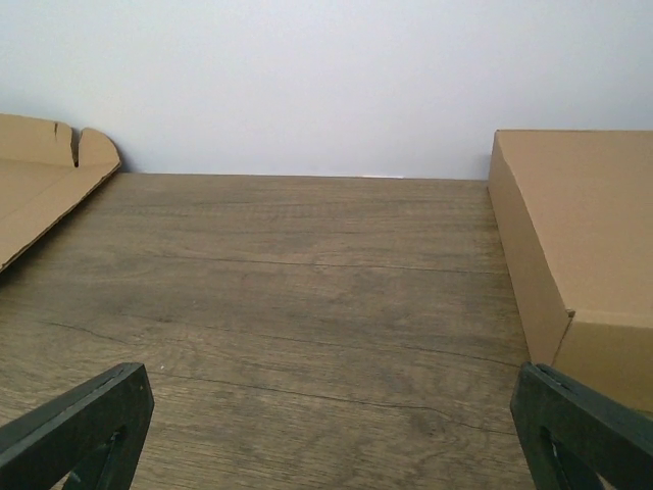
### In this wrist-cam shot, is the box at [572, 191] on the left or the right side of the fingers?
right

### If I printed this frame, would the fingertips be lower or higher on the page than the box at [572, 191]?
lower

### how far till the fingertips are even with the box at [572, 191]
19.7 centimetres

